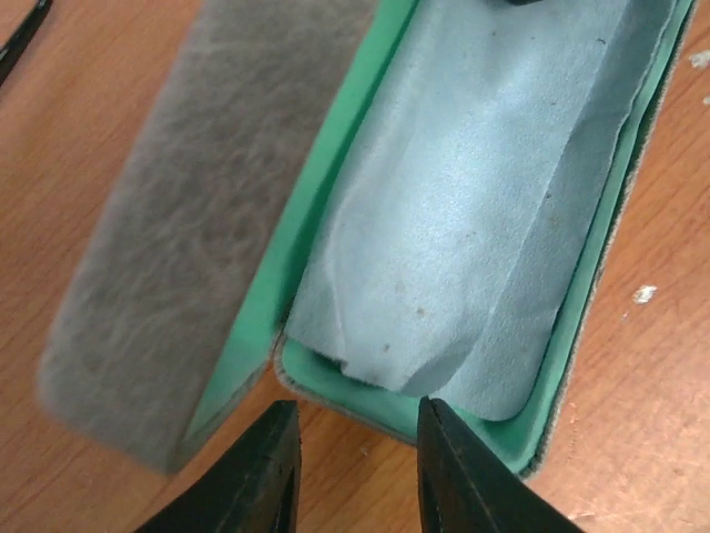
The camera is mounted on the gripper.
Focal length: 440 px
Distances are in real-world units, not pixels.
<question>how far apart pixel (62, 472) and pixel (474, 292)
Roughly is fine.</question>
<answer>Around 0.13m, point to point.</answer>
<question>how far apart pixel (528, 117) and pixel (466, 81)
Roughly is fine.</question>
<answer>Around 0.02m, point to point.</answer>
<question>how far apart pixel (114, 483) and pixel (630, 102)
Roughly is fine.</question>
<answer>Around 0.17m, point to point.</answer>
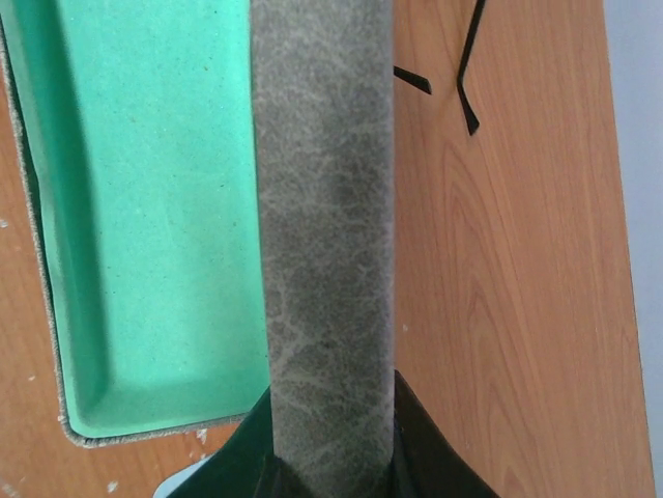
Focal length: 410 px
<question>how far apart pixel (503, 349) and pixel (382, 414)
Roughly is fine.</question>
<answer>Around 0.26m, point to point.</answer>
<question>how far apart pixel (79, 438) and pixel (612, 333)
Roughly is fine.</question>
<answer>Around 0.40m, point to point.</answer>
<question>how far apart pixel (321, 383) and pixel (62, 442)
Roughly is fine.</question>
<answer>Around 0.16m, point to point.</answer>
